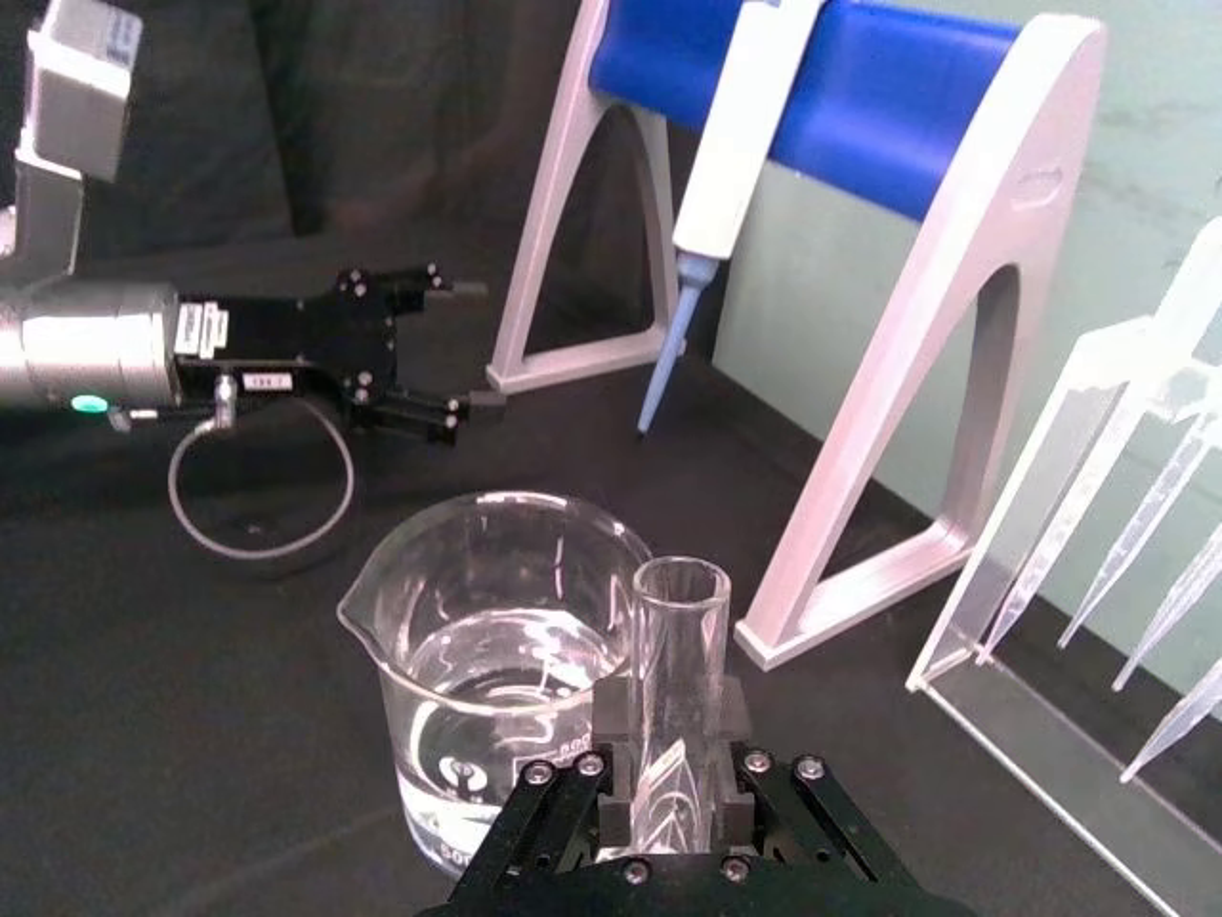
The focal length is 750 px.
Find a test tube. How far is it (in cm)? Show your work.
Location: (676, 746)
Edges: (635, 703), (718, 707)
Apparent size = sqrt((718 - 635)^2 + (707 - 703)^2) = 83 px
True size ≈ 1.6 cm
Depth = focal length * true size / apparent size = 750 * 1.6 / 83 = 14.5 cm
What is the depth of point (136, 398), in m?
0.333
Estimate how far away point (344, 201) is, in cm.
75.9
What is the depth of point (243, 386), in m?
0.349
